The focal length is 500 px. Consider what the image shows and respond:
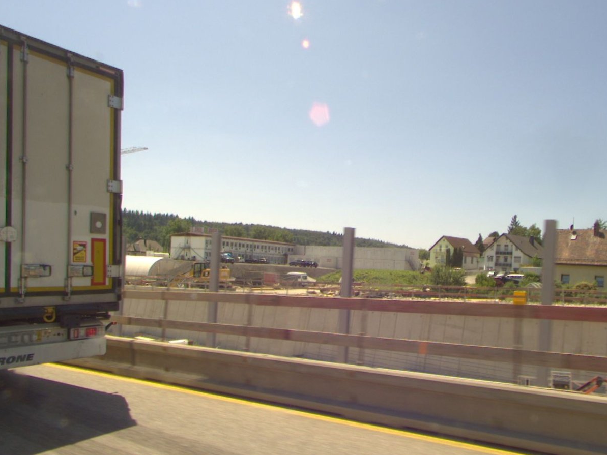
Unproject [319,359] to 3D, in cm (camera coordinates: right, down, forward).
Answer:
(126, 986, 3820)

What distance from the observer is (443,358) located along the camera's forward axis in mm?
32329

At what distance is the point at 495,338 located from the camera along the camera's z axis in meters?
30.7

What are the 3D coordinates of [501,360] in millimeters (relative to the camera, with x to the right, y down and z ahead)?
(12518, 8041, 30032)

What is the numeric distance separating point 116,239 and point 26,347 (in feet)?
4.82

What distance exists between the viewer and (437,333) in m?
33.1

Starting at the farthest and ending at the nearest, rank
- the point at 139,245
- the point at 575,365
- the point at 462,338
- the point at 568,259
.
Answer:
the point at 568,259 > the point at 462,338 > the point at 575,365 > the point at 139,245

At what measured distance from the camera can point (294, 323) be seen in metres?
40.7

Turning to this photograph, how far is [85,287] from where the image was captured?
5.81 metres

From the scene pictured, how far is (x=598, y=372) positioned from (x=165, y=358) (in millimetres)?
27856

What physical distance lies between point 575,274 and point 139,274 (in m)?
62.1

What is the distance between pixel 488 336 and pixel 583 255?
3490 cm

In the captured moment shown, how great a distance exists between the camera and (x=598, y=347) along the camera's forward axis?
1063 inches

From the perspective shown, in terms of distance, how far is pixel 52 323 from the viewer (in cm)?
615

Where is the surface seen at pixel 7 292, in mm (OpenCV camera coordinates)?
(-2895, 624, 5172)

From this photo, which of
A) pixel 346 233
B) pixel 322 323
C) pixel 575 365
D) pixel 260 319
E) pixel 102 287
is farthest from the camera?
pixel 260 319

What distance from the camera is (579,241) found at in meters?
59.9

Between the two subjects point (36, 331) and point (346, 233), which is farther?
point (346, 233)

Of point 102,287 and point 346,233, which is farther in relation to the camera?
point 346,233

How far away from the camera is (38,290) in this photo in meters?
5.41

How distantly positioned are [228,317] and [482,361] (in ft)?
76.7

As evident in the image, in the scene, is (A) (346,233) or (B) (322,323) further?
(B) (322,323)

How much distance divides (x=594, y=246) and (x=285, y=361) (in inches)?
1743
